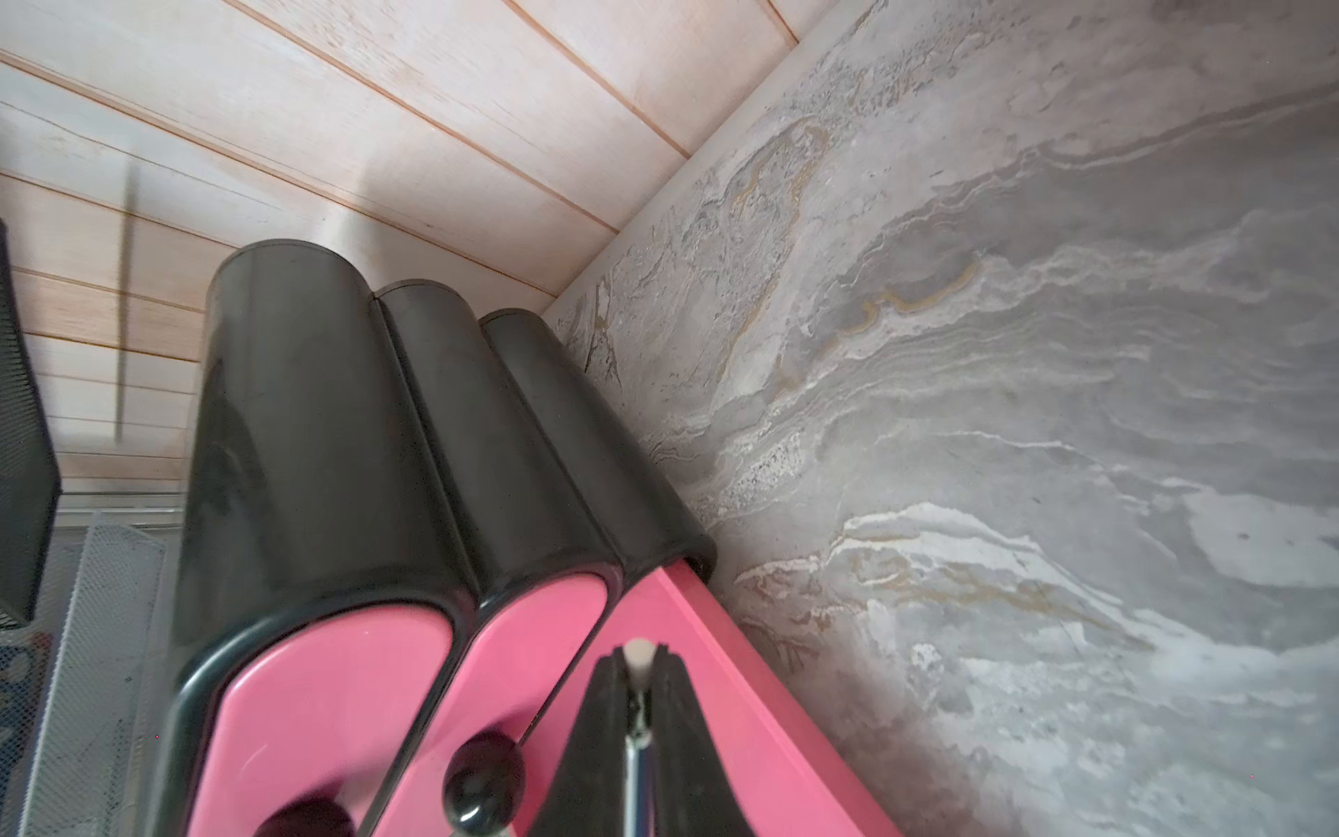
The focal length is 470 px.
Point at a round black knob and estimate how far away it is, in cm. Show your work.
Location: (485, 771)
Opposite edges: (443, 783), (524, 783)
Size in the image = 524 - 443 = 81 px
True size ≈ 2.9 cm
Depth = focal length * true size / size in the image = 470 * 2.9 / 81 = 16.8 cm
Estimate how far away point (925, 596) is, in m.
0.163
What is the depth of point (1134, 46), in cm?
14.1
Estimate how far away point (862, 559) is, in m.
0.180
